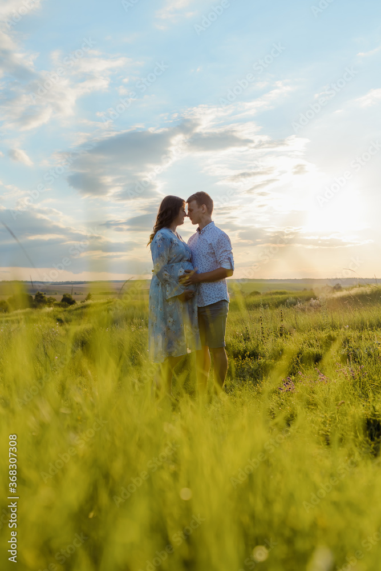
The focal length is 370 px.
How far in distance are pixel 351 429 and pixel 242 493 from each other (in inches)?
79.5

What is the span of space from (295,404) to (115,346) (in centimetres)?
221

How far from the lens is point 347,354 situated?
5371 millimetres

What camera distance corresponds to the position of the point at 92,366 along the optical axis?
196 cm

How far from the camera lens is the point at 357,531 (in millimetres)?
1321

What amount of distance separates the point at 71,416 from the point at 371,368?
377 centimetres

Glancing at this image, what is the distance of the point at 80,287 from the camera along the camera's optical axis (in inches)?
88.1

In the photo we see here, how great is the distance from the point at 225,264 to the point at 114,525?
3.18m

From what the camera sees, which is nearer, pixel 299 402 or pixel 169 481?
pixel 169 481

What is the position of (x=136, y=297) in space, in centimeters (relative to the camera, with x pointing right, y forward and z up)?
(-49, 336, -11)

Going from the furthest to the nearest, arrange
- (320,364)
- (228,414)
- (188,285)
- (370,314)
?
1. (370,314)
2. (320,364)
3. (188,285)
4. (228,414)

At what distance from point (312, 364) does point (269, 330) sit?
220cm

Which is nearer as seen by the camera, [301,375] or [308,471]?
[308,471]

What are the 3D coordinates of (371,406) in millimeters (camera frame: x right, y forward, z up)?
(1622, 3320, -1081)

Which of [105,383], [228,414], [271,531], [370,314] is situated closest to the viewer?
[271,531]

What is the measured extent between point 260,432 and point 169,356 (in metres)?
2.62

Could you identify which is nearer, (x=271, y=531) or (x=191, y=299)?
(x=271, y=531)

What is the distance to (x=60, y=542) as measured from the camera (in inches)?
48.8

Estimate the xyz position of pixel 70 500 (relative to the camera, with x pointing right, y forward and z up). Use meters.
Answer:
(-0.42, 1.29, -0.75)

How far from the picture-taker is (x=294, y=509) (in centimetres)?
137

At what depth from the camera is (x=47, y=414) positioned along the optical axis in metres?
1.69

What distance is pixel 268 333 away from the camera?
726cm

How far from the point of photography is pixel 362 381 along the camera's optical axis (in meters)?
4.04
